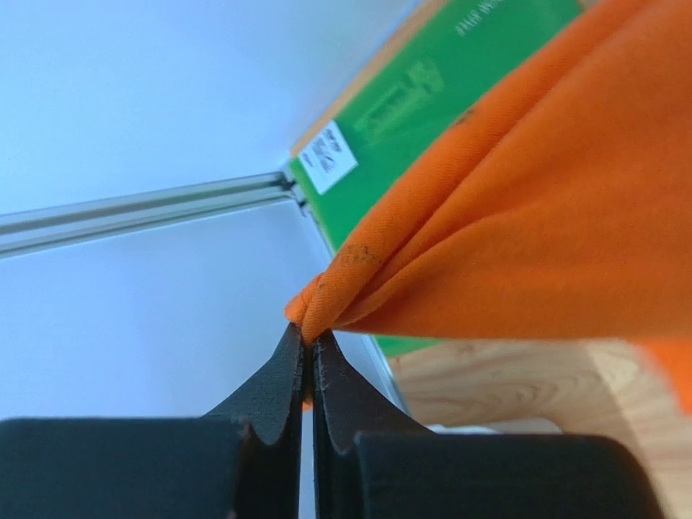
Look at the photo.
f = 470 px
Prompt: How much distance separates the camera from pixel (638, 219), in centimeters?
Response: 16.7 centimeters

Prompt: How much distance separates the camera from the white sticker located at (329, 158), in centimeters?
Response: 50.3 centimeters

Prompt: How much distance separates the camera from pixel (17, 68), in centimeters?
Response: 27.2 centimeters

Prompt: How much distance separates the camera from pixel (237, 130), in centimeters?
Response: 47.2 centimeters

